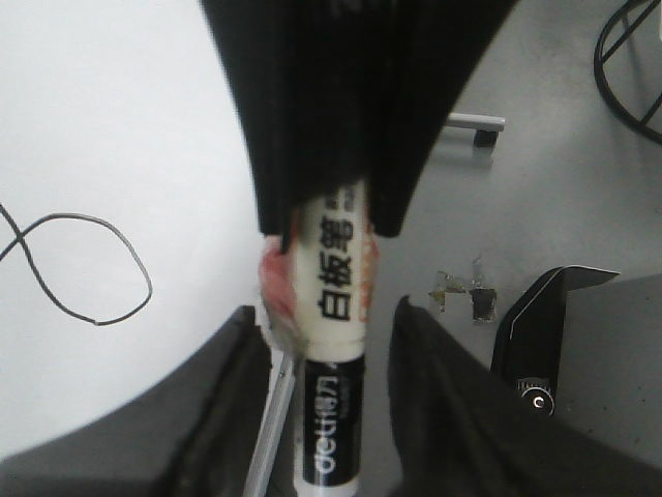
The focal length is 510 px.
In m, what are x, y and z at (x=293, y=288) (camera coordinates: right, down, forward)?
(-0.008, 0.014, 0.109)

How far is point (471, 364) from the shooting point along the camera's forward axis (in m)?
0.098

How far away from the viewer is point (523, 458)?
6.5 centimetres

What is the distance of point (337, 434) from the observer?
0.368 ft

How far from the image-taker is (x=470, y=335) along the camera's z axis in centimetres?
108.5

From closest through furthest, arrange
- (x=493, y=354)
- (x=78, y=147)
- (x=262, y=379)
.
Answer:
1. (x=262, y=379)
2. (x=78, y=147)
3. (x=493, y=354)

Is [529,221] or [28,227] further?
[529,221]

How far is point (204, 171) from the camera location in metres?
0.370

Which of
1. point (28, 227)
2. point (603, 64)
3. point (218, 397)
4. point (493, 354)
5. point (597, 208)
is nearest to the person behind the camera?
point (218, 397)

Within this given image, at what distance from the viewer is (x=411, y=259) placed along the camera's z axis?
1.180m

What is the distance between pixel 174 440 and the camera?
0.217 feet

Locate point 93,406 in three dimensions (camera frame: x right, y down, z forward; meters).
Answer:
(-0.144, 0.109, 0.309)

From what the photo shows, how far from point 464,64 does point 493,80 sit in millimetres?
1352

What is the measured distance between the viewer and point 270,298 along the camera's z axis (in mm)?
117

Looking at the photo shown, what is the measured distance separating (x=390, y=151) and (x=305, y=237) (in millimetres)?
25

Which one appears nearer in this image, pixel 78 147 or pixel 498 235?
pixel 78 147

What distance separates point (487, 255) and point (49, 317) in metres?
0.998

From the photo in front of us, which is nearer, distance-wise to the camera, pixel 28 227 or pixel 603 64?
pixel 28 227

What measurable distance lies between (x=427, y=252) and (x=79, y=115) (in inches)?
37.65

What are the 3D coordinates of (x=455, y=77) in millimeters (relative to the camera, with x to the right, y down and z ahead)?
(21, -25, 86)

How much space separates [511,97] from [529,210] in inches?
12.43

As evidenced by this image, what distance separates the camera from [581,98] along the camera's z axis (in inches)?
49.37

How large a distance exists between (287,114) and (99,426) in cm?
5.5
